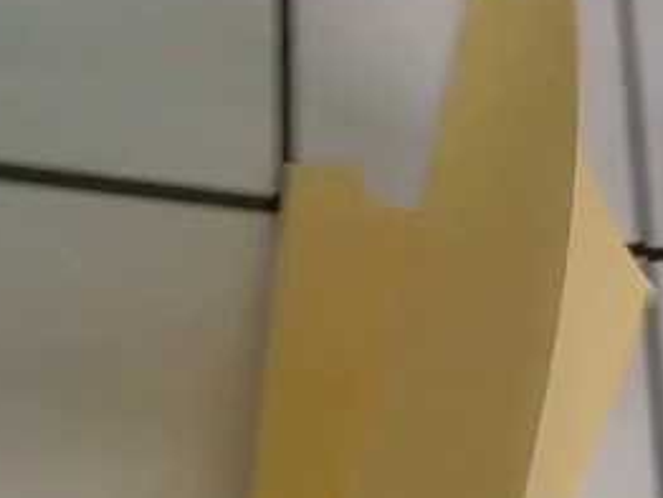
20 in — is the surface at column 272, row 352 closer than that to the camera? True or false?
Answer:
true
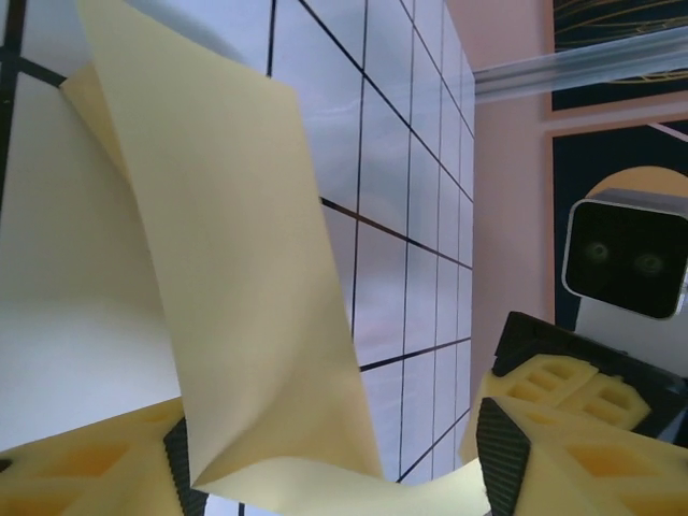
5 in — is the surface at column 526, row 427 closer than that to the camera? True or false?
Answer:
true
